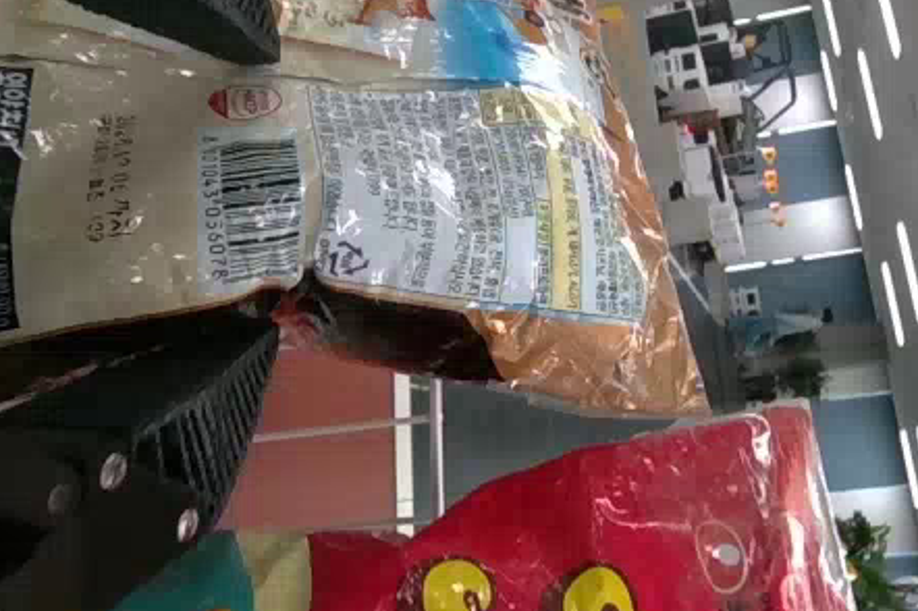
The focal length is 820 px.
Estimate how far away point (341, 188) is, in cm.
16.7
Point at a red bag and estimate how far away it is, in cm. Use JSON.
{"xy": [667, 562], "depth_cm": 16.9}
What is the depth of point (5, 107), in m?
0.160
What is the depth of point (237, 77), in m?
0.175
